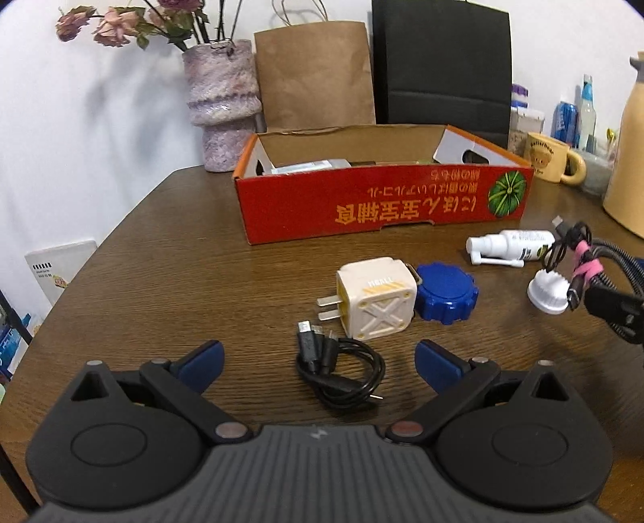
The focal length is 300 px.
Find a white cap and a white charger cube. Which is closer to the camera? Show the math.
White cap: pixel (548, 287), depth ~ 19.0 cm
White charger cube: pixel (374, 300), depth ~ 16.9 cm
Comparison: 16.9 < 19.0
Closer to the camera: white charger cube
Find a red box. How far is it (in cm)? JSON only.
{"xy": [403, 186], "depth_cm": 26.8}
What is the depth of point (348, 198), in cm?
27.1
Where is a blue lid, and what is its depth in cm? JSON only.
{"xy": [448, 293], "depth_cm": 19.2}
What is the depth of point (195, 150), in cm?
58.4
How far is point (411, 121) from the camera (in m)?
0.46
